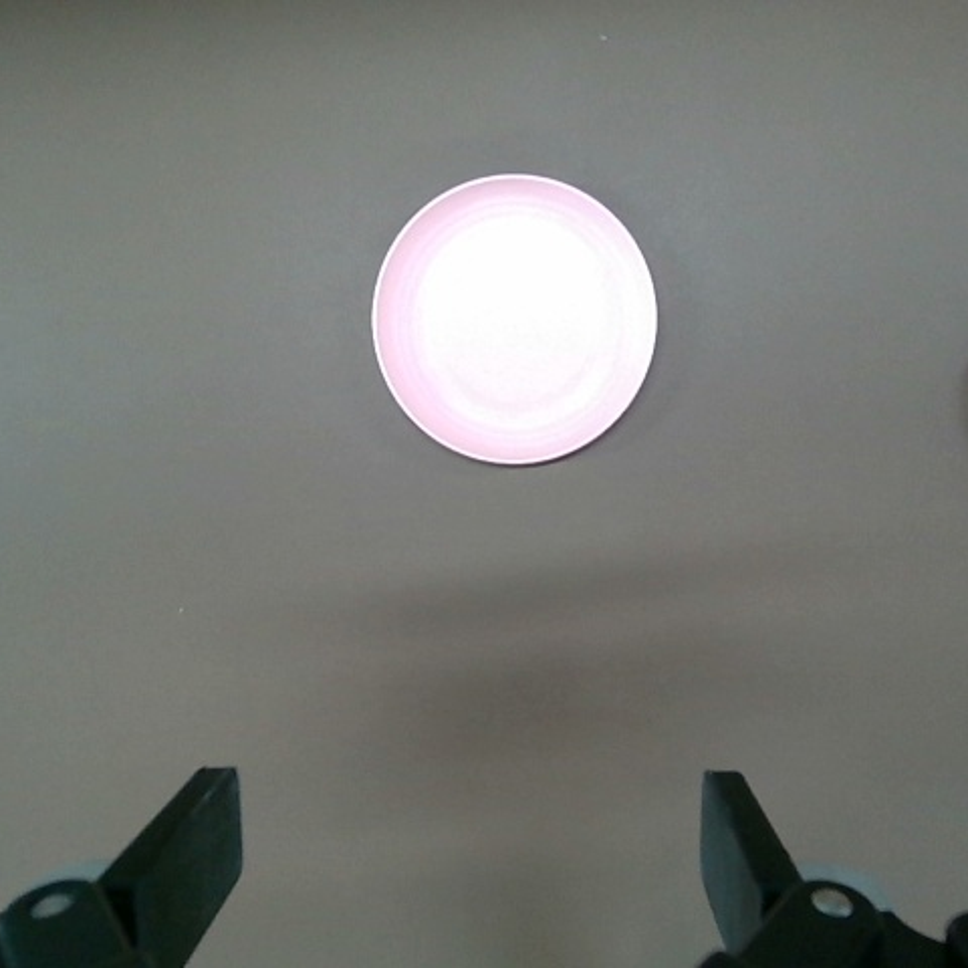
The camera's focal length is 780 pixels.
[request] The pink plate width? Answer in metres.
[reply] The true width of the pink plate is 0.196 m.
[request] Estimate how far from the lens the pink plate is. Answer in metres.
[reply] The pink plate appears at a camera distance of 0.555 m.
